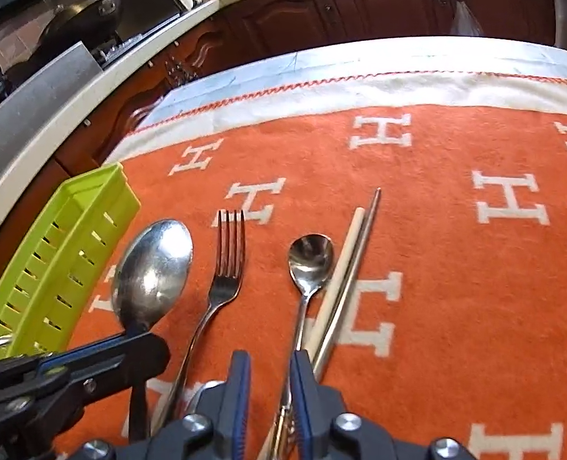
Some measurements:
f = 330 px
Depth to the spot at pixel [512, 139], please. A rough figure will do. 19 cm
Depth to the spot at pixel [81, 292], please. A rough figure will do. 22 cm
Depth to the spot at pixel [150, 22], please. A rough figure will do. 85 cm
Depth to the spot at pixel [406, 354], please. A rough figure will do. 13 cm
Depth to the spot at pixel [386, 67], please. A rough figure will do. 31 cm
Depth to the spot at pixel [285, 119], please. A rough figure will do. 29 cm
